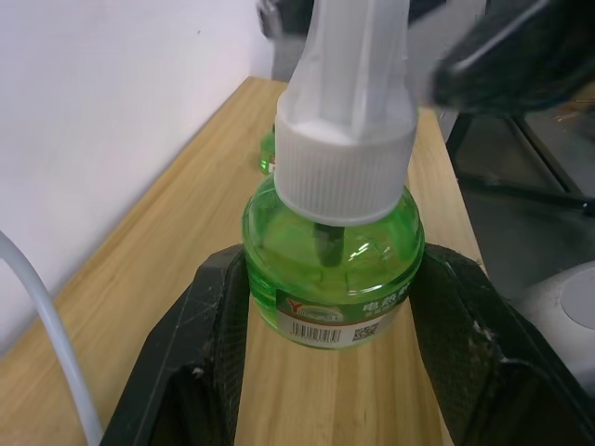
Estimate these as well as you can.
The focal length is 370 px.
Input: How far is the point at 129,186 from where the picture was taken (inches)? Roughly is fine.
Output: 12 inches
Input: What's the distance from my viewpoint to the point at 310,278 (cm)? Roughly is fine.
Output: 7 centimetres
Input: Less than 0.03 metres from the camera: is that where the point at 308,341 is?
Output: no
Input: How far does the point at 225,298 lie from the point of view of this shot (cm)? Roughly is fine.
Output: 7 centimetres
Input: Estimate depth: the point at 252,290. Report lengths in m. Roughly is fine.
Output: 0.09 metres
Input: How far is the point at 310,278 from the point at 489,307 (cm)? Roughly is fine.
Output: 3 centimetres
